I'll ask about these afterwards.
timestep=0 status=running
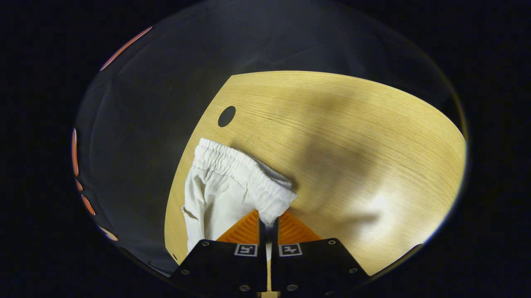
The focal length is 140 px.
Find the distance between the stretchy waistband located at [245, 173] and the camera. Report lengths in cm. 15.7 cm, roughly.
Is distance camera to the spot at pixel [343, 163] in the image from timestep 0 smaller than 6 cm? no
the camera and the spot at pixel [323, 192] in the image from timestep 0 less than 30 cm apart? yes
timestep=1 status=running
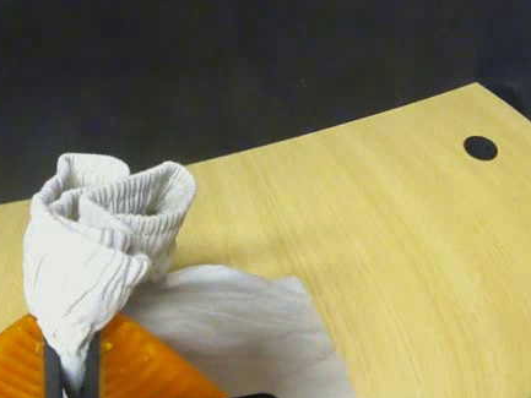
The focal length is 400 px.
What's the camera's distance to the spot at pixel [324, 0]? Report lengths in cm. 37.0 cm from the camera.
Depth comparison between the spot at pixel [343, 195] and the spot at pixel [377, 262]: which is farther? The farther one is the spot at pixel [343, 195].
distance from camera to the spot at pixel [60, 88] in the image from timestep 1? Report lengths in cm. Approximately 33.2 cm.
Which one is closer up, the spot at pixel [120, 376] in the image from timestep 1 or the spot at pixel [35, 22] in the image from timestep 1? The spot at pixel [120, 376] in the image from timestep 1 is closer to the camera.
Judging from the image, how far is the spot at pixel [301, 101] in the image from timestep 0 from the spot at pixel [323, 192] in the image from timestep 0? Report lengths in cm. Looks like 13.3 cm.
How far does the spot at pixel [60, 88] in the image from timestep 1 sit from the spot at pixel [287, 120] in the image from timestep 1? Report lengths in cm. It's about 26.7 cm.
